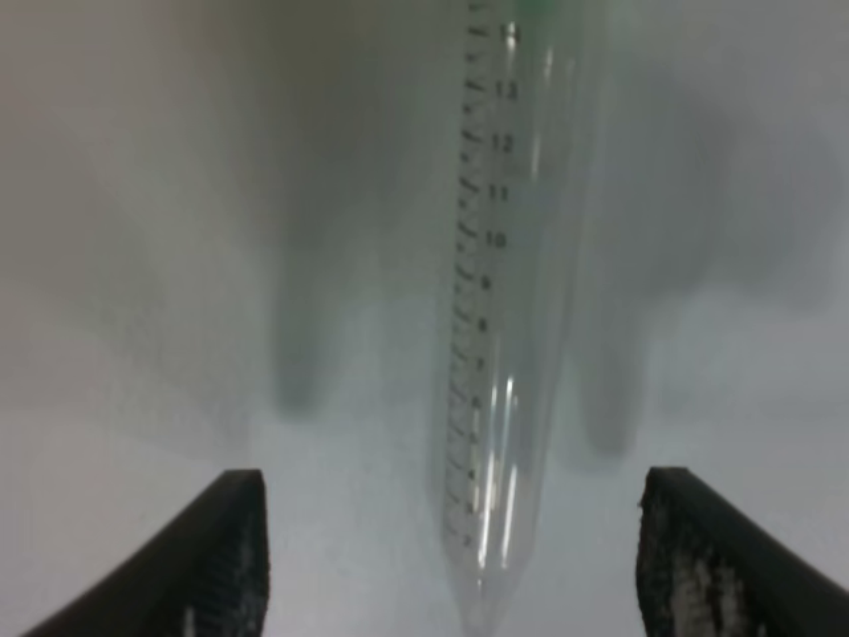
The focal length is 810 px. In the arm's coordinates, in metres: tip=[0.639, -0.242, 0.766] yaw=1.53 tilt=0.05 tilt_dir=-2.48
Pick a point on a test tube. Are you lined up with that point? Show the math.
Test tube: at (511, 333)
Where the gripper would land: (441, 445)
Gap right in the image ≈ 0.010 m
Gap up in the image ≈ 0.021 m
Image right, in the arm's axes = (cos(yaw), sin(yaw)) = (cos(1.53), sin(1.53)) = (0.041, 0.999)
Image up, in the arm's axes = (-sin(yaw), cos(yaw)) = (-0.999, 0.041)
Move = gap right * image right + gap up * image up = 0.010 * (0.041, 0.999) + 0.021 * (-0.999, 0.041) = (-0.021, 0.011) m
Goal = tip + move = (0.639, -0.242) + (-0.021, 0.011) = (0.618, -0.231) m
Length of the move = sqrt((-0.021)^2 + 0.011^2) = 0.024 m
Lined up (within 0.02 m)? 0.024 >= 0.02, so no
